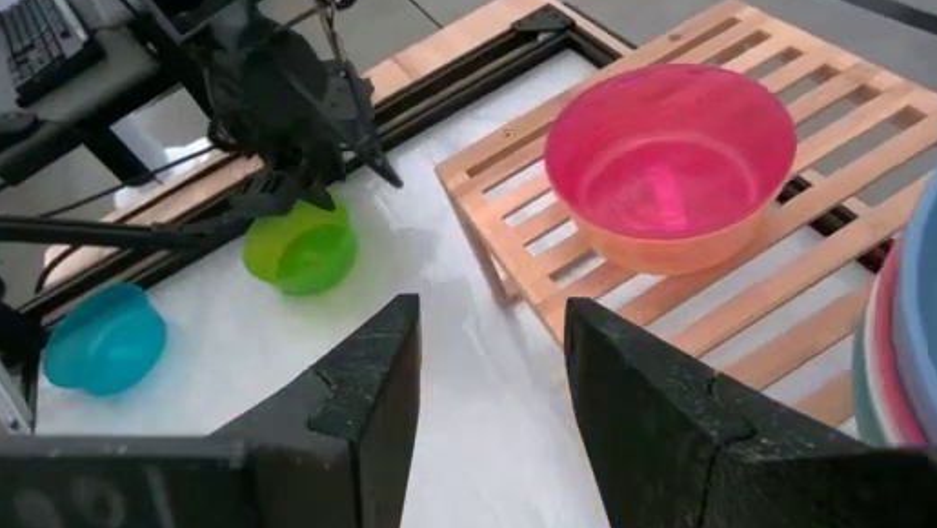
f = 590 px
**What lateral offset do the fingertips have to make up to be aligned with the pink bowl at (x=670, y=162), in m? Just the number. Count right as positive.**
+0.116

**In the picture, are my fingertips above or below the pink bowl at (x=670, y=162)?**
below

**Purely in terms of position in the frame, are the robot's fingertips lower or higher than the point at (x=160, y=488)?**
higher

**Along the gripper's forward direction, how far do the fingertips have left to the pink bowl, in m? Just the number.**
0.221

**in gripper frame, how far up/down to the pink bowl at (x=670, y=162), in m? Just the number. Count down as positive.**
+0.030

